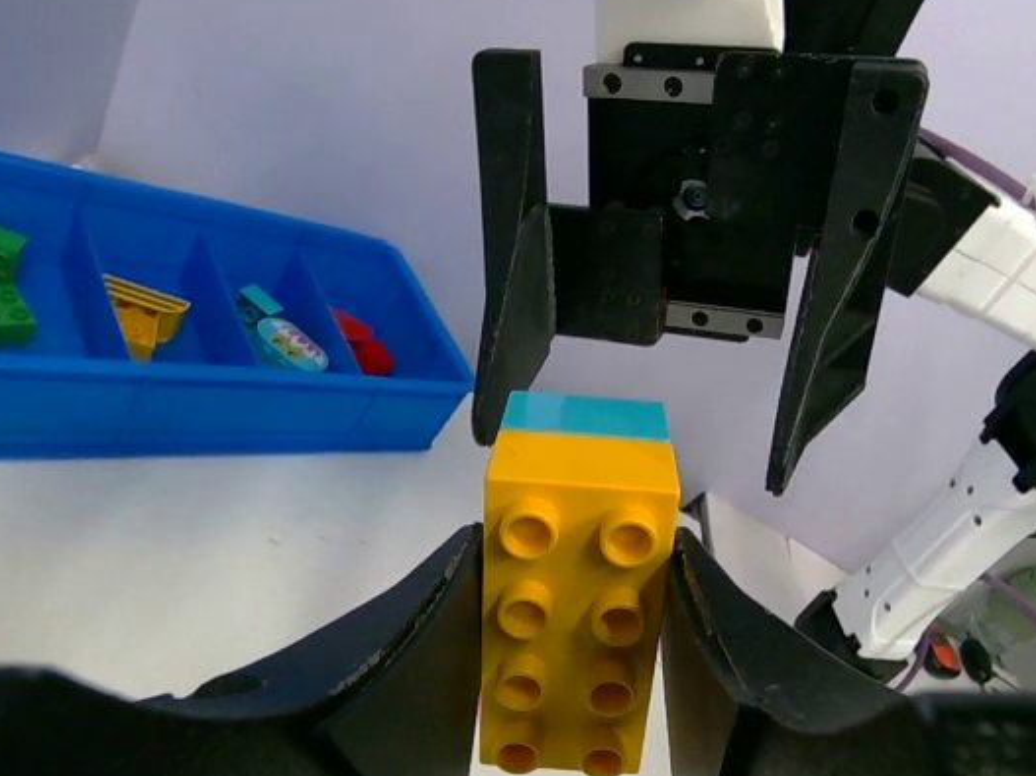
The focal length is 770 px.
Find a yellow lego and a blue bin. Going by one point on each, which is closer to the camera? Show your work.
Yellow lego: pixel (582, 492), depth ≈ 12.3 cm
Blue bin: pixel (59, 395), depth ≈ 43.5 cm
Depths: 12.3 < 43.5
Answer: yellow lego
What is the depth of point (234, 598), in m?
0.479
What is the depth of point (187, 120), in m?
0.678
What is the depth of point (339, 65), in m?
0.651
